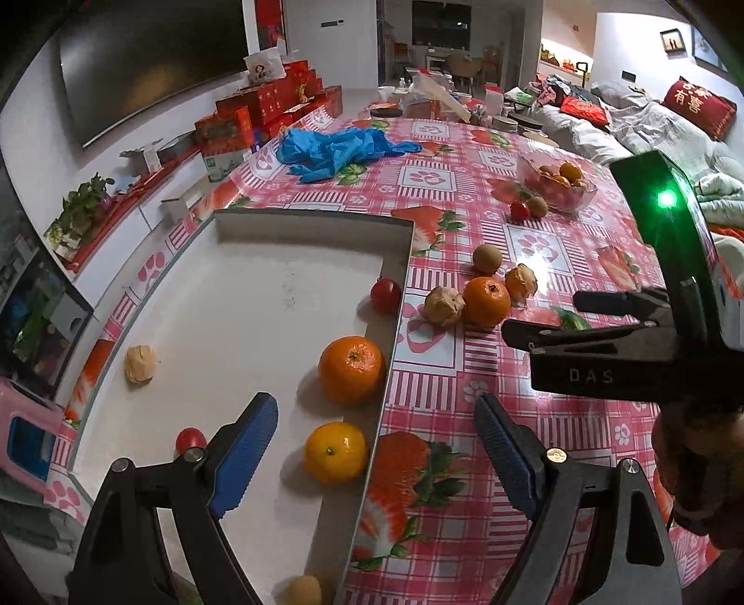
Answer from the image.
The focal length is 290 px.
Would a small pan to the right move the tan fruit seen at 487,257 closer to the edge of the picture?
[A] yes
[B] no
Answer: [B] no
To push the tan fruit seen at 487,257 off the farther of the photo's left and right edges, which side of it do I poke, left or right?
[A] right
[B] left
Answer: [A] right
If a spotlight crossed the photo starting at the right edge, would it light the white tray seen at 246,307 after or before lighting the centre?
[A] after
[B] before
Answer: [A] after
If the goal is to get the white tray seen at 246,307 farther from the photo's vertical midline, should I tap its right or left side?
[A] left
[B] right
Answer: [B] right
